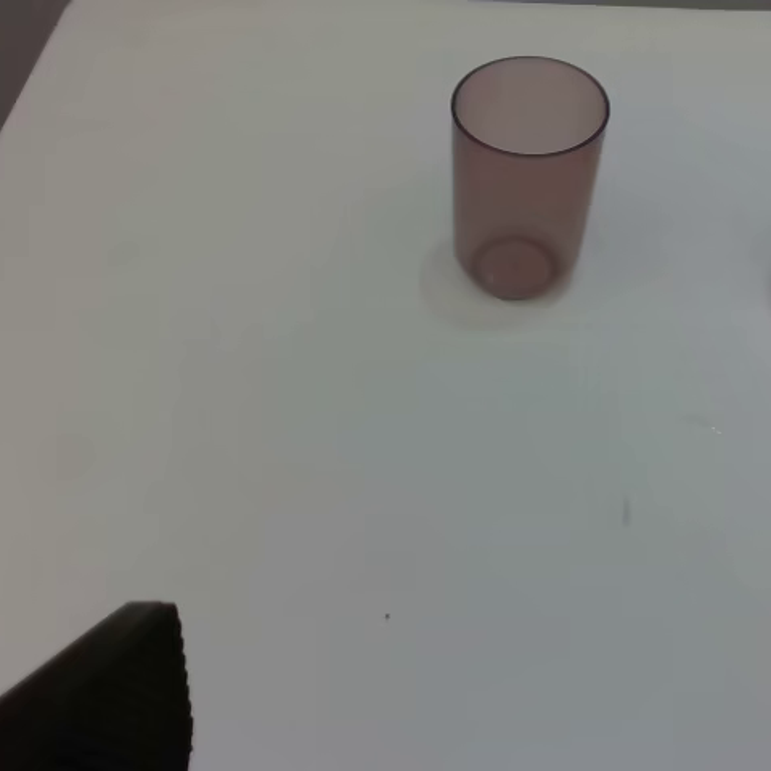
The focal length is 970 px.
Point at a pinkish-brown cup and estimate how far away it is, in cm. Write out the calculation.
Position in the image: (527, 179)
Endpoints: (530, 57), (530, 299)
Size in the image = 299 - 57 = 242 px
Physical size ≈ 10.7 cm
Distance = focal length × physical size / size in the image = 970 × 10.7 / 242 = 42.9 cm
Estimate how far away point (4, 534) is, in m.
0.376
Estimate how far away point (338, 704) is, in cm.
33.9
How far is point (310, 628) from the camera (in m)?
0.356
